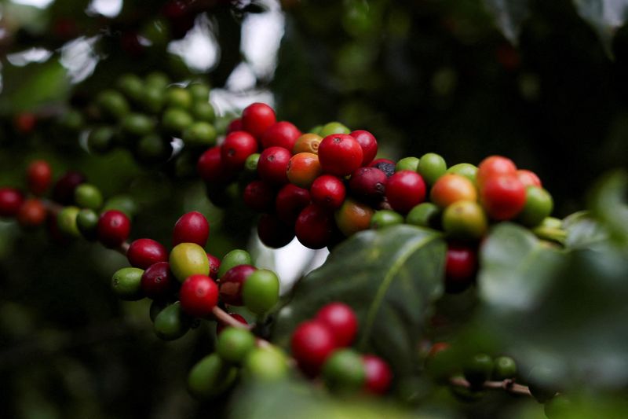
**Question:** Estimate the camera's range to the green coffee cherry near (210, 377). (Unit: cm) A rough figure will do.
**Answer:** 28 cm

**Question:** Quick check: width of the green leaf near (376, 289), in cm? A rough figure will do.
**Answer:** 5 cm

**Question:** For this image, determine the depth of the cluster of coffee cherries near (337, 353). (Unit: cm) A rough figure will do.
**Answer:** 25 cm

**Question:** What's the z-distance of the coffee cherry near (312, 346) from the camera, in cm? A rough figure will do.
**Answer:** 25 cm

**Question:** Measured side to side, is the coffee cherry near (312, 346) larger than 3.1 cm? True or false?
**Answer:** false

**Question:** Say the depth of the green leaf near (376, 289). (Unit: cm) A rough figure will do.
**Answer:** 27 cm

